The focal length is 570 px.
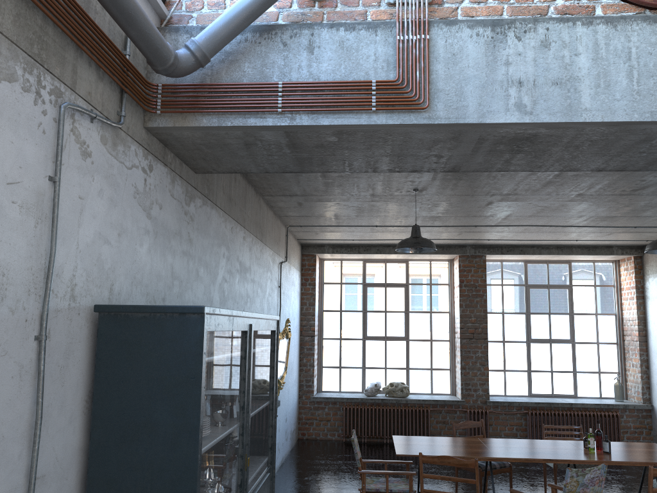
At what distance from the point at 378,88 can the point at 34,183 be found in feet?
6.55

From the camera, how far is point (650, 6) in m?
3.51

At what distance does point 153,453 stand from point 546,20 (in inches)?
130

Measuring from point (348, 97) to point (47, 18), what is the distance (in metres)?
1.67

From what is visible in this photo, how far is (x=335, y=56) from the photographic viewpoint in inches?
139

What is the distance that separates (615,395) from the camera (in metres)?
11.3

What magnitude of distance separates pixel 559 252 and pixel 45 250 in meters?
10.6

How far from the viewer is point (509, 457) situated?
19.3ft

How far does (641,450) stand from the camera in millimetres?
6350

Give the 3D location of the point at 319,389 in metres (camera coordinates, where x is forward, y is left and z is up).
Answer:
(12.12, 0.20, -3.05)

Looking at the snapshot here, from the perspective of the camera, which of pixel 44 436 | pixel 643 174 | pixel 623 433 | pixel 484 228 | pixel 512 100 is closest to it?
pixel 44 436

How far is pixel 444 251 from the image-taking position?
11.5 metres

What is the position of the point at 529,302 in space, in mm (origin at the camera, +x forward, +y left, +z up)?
(12112, -4268, -1195)

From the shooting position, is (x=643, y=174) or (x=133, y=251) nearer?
(x=133, y=251)

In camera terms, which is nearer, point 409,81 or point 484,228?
point 409,81

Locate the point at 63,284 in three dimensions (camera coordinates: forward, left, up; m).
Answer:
(2.65, 1.23, -0.17)

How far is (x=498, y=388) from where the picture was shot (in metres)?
11.9

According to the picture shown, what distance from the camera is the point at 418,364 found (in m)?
12.1

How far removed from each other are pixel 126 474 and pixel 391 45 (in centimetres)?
282

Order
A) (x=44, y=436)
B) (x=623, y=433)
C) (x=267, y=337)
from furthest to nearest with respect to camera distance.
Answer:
(x=623, y=433) > (x=267, y=337) > (x=44, y=436)

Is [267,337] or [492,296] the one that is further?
[492,296]

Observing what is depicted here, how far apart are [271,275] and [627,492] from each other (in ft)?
19.0

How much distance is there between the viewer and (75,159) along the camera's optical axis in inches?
108
